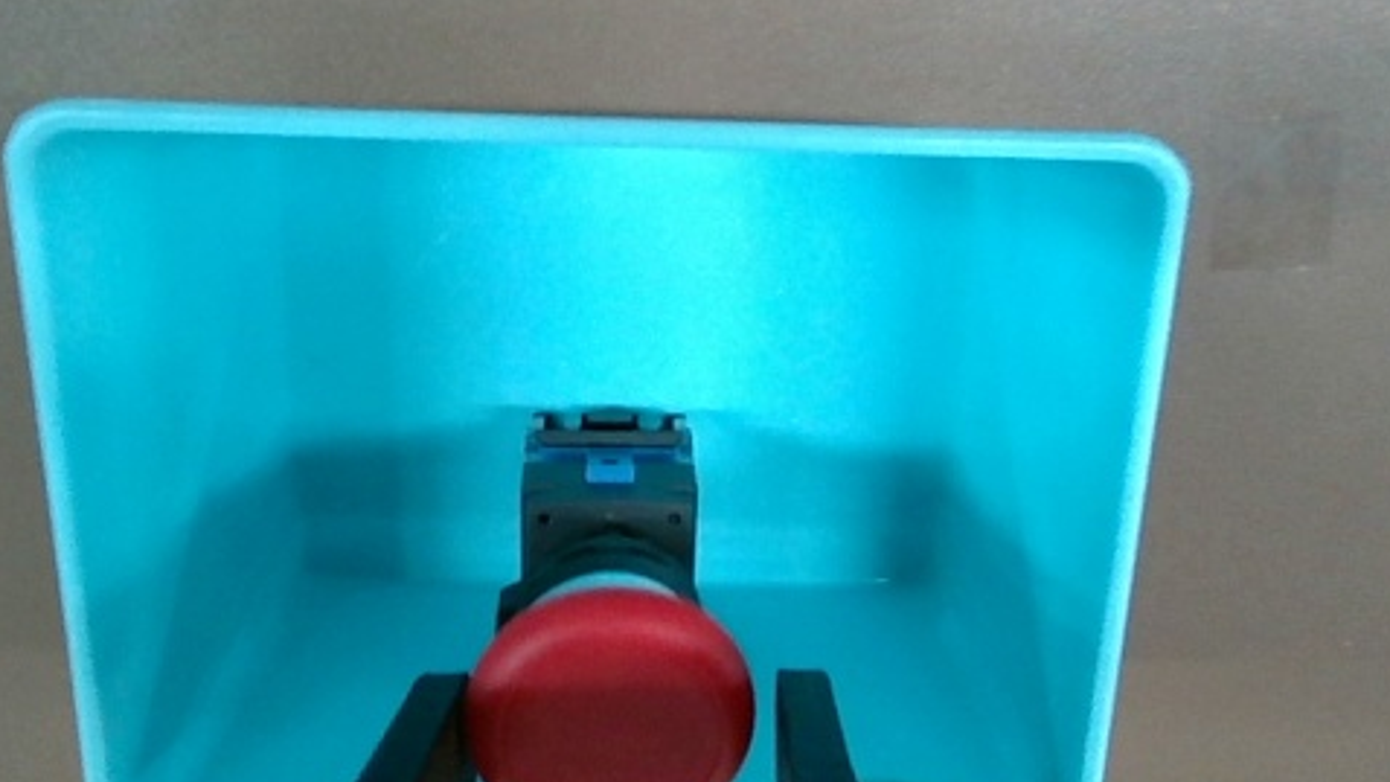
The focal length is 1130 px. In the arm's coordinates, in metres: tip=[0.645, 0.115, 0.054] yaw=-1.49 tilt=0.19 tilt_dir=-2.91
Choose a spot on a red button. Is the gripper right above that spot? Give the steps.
Red button: at (612, 710)
Spot straight below the gripper: (624, 735)
Error right in the image ~ -0.001 m
Error up in the image ~ 0.015 m
Image right, in the arm's axes = (cos(yaw), sin(yaw)) = (cos(-1.49), sin(-1.49)) = (0.081, -0.997)
Image up, in the arm's axes = (-sin(yaw), cos(yaw)) = (0.997, 0.081)
Move = error right * image right + error up * image up = -0.001 * (0.081, -0.997) + 0.015 * (0.997, 0.081) = (0.015, 0.002) m
Target = tip + move = (0.645, 0.115) + (0.015, 0.002) = (0.660, 0.117) m
Distance to move = sqrt(0.015**2 + 0.002**2) = 0.015 m
Lined up (within 0.02 m)? 0.015 < 0.02, so yes
